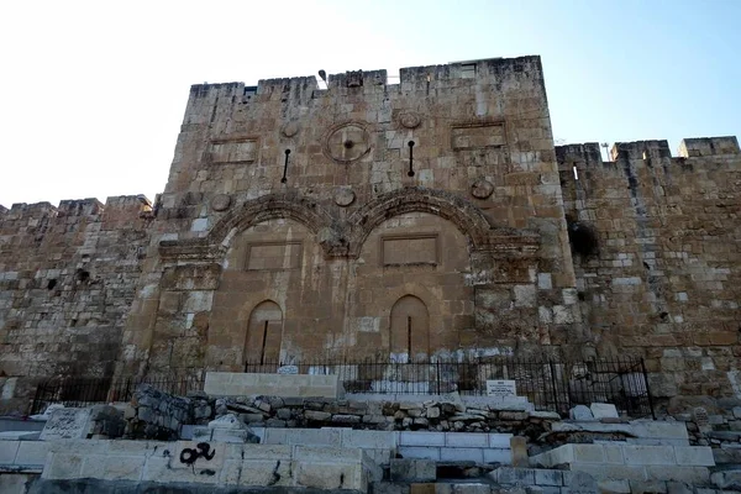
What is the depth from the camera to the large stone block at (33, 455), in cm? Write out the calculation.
Opposite edges: (16, 452), (47, 452)
Real size across the line of sight ~ 34.6 cm
Apparent size = 47 - 16 = 31 px
Focal length ~ 570 px
Depth = focal length * real size / apparent size = 570 * 34.6 / 31 = 636.2 cm
